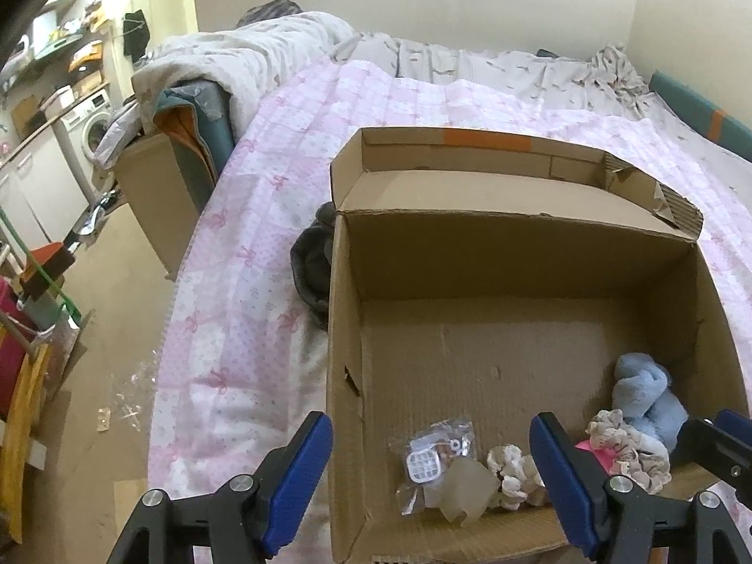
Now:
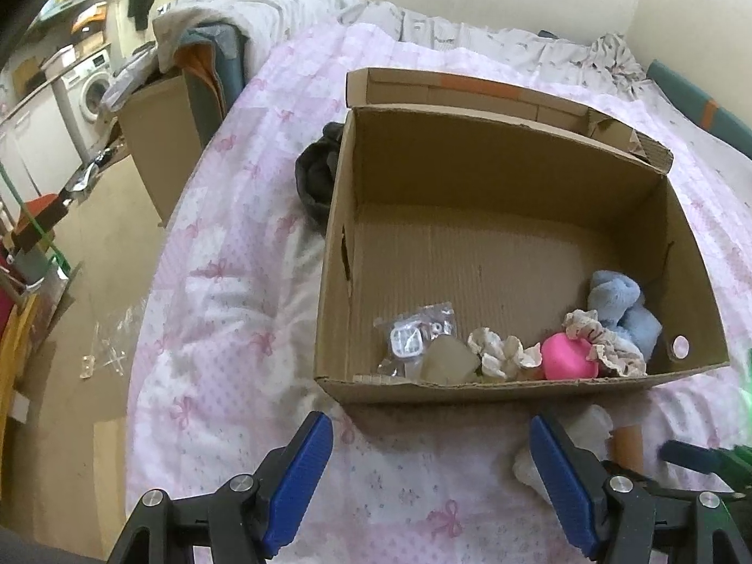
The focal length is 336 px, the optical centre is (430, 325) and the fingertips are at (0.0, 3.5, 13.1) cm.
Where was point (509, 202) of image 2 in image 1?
[526, 288]
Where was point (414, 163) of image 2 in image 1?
[419, 263]
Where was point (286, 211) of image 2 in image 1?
[286, 304]
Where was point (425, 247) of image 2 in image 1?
[438, 349]
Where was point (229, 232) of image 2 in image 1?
[228, 336]
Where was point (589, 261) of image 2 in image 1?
[614, 339]
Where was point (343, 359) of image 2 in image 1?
[359, 491]
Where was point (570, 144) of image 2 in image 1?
[592, 228]
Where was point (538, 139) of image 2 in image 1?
[556, 227]
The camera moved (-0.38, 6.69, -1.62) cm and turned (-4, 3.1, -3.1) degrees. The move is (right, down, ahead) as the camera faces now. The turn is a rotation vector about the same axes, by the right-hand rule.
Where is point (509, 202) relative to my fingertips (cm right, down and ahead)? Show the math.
Match in image 1: (526, 288)
Lens distortion: too large to triangulate
Depth by eye ≈ 29.0 cm
Right of the camera ≈ 7.3 cm
Down from the camera ≈ -11.4 cm
From the fingertips = (right, down, depth) − fingertips = (7.3, -11.4, 29.0) − (0.0, 3.5, 13.1) = (7.3, -14.9, 15.9) cm
Would closing now pinch that exact spot? no
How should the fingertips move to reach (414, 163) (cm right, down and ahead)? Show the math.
Match in image 1: (419, 263)
Lens distortion: too large to triangulate
Depth by eye ≈ 24.2 cm
Right of the camera ≈ -1.3 cm
Down from the camera ≈ -12.8 cm
From the fingertips = (right, down, depth) − fingertips = (-1.3, -12.8, 24.2) − (0.0, 3.5, 13.1) = (-1.3, -16.3, 11.1) cm
Would closing now pinch that exact spot? no
